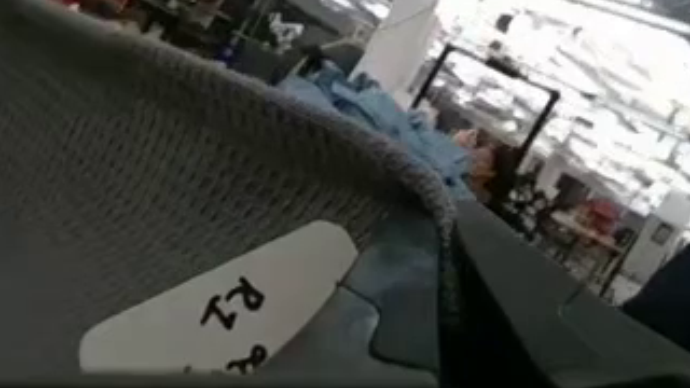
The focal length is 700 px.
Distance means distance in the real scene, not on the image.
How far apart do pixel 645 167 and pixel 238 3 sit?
10.852ft

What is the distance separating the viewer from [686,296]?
4.330 feet

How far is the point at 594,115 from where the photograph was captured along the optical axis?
16.804 feet

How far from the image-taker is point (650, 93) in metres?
5.013

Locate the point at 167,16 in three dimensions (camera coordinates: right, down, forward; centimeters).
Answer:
(-136.0, -136.7, 528.6)

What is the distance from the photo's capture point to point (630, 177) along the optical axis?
5047mm

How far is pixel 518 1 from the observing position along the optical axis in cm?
520.5

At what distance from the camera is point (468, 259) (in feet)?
0.281

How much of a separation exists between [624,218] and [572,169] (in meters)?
0.504

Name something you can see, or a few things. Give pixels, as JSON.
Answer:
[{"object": "white label", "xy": [223, 309]}]

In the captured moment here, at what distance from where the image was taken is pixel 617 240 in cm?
493.5

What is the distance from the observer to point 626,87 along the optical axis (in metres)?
5.044

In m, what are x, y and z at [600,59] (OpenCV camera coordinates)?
(1.920, -1.011, 5.087)

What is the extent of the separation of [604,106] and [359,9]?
6.804ft

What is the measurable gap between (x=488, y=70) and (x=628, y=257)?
165.4cm
